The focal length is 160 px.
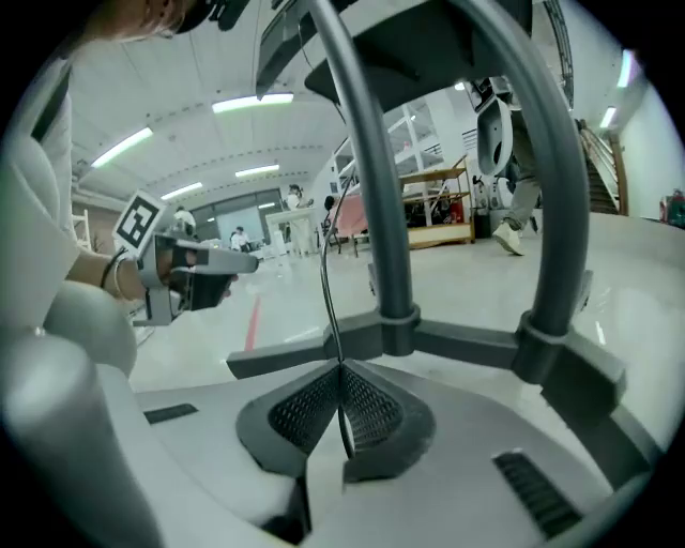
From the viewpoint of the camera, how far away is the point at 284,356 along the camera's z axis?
20.8 centimetres

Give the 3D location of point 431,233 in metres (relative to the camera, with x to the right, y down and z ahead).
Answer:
(0.818, -0.416, 1.327)

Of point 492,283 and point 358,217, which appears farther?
point 358,217

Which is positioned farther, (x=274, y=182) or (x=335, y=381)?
(x=274, y=182)

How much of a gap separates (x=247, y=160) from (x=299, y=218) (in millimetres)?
2982

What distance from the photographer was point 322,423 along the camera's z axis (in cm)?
7.9

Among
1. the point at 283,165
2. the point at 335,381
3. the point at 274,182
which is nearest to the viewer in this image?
the point at 335,381

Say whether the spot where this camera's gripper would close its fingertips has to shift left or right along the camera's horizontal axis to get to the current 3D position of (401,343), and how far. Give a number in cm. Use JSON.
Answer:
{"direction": "right", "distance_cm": 8.7}

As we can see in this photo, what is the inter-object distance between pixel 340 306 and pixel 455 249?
3.669ft

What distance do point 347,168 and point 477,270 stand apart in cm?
286.1

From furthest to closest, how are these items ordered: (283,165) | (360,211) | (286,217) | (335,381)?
1. (283,165)
2. (286,217)
3. (360,211)
4. (335,381)

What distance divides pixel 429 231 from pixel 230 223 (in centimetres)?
595.5

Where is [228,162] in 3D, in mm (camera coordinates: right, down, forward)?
(-3005, -3135, 3221)

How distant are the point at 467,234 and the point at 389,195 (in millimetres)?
1531

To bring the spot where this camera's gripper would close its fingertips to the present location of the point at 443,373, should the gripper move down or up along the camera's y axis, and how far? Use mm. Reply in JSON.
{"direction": "down", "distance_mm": 111}

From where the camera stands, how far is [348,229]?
65.65 inches

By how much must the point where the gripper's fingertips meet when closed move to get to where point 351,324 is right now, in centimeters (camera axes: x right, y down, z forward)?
(2.1, 0.8, 10.7)

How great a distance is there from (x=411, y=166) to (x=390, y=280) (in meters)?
2.341

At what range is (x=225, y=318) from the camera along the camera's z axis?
2.303ft

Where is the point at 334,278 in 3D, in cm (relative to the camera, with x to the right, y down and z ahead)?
(-4.4, -0.6, 100.7)

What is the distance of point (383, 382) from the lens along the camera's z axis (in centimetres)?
7.1

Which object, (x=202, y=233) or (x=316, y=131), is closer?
(x=316, y=131)

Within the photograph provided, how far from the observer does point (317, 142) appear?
3.577 meters

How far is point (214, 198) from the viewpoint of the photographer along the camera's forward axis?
174.49 inches

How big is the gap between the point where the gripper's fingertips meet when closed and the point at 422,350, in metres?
0.153

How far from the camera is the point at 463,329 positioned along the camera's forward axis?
171mm

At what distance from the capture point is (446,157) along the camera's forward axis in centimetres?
144.1
